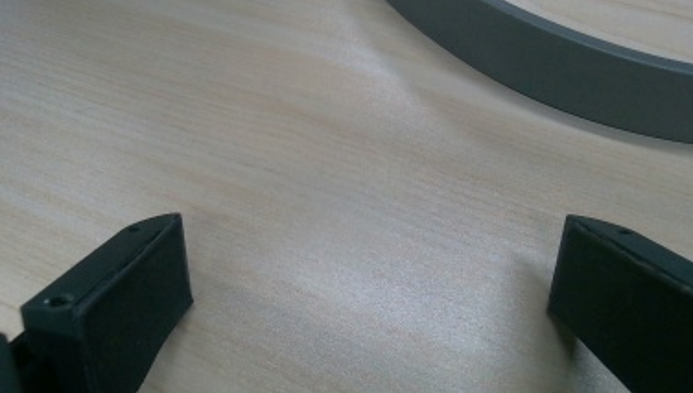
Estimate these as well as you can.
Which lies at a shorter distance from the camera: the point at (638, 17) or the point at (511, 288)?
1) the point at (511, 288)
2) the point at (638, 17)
1

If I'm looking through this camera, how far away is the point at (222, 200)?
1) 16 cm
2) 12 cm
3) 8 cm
2

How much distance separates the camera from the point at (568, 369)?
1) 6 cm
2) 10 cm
2

